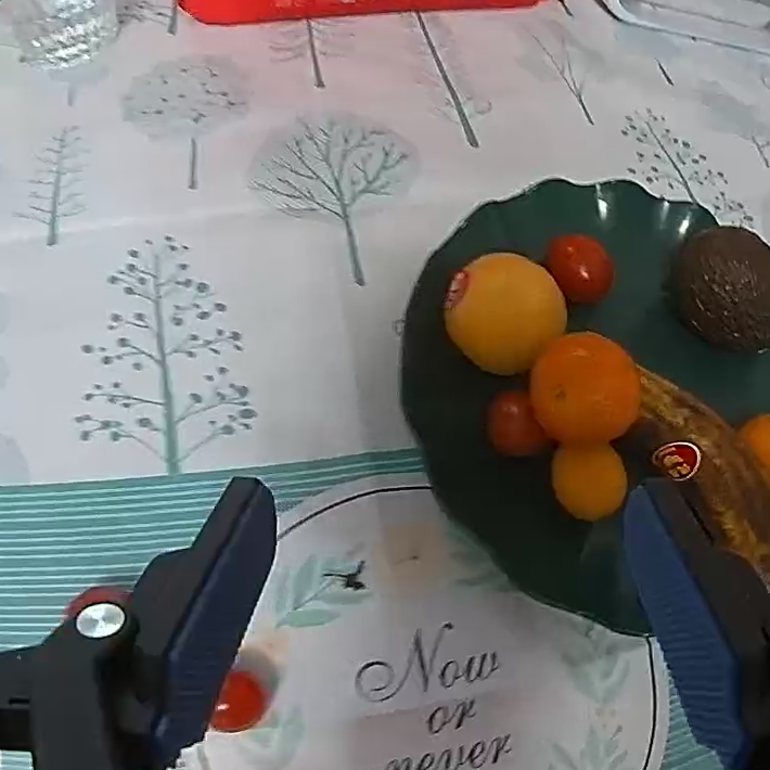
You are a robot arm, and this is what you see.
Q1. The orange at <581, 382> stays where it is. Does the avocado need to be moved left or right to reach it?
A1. left

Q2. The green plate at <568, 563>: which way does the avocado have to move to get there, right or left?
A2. left

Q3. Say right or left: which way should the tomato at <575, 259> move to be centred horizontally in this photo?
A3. left

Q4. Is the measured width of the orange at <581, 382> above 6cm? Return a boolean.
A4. false

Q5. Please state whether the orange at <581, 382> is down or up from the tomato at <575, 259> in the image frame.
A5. down

